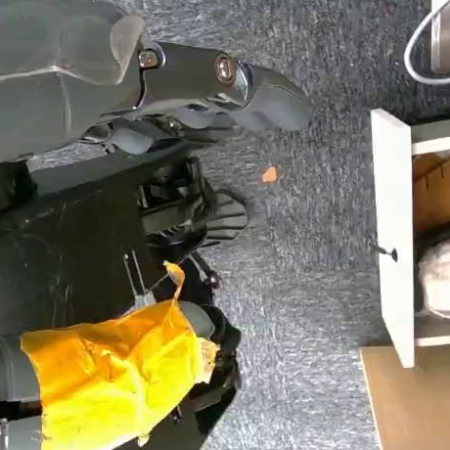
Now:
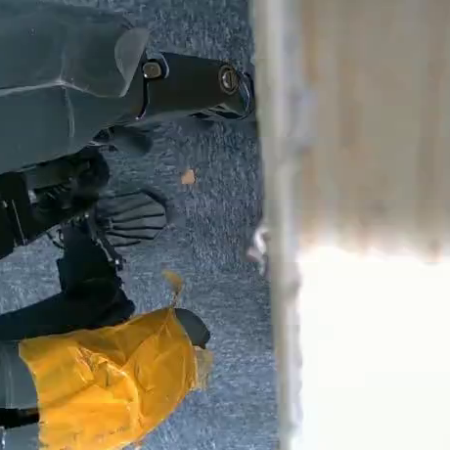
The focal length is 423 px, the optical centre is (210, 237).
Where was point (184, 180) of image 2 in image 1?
[265, 178]
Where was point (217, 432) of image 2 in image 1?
[296, 427]
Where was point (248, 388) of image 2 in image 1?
[330, 386]
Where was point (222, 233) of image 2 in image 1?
[305, 231]
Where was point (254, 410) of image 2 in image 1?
[335, 407]
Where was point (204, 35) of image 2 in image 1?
[290, 20]
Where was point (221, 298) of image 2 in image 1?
[303, 297]
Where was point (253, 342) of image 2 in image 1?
[336, 341]
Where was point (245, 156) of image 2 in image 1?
[331, 150]
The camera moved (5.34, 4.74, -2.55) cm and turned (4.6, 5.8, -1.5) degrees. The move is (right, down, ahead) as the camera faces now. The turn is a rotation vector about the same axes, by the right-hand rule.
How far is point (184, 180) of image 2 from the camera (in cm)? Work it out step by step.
Match in image 1: (265, 178)
Lens distortion: small
Without the rotation = (265, 178) rotated by (-4.6, -5.8, 1.5) degrees = (223, 214)
Shift in x = 223 - 184 = 39 px
Pixels from centre = 223 - 210 = 13 px
Depth = (focal length * move right - pixels from centre * move ahead) / shift = (423 * 5.34 - 13 * (-2.55)) / 39 = (2258.82 - (-33.15)) / 39 = 2291.97 / 39 = 58.8 cm
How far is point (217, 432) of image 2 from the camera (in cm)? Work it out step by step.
Match in image 1: (296, 427)
Lens distortion: small
Without the rotation = (296, 427) rotated by (-4.6, -5.8, 1.5) degrees = (249, 468)
Shift in y = 468 - 432 = 36 px
Pixels from centre = 468 - 237 = 231 px
Depth = (focal length * move down - pixels from centre * move ahead) / shift = (423 * 4.74 - 231 * (-2.55)) / 36 = (2005.02 - (-589.05)) / 36 = 2594.07 / 36 = 72.1 cm
